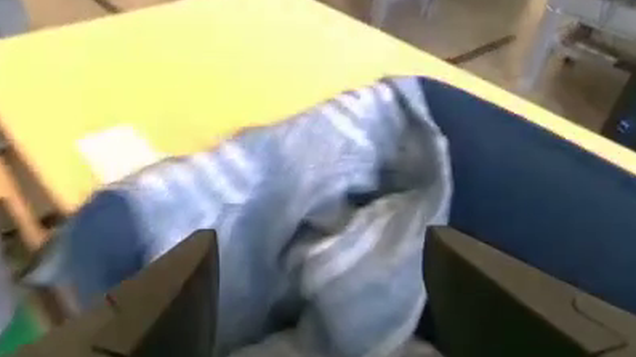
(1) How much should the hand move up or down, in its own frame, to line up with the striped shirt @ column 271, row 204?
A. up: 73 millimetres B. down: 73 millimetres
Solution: B
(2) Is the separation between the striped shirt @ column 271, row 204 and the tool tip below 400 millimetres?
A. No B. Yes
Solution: B
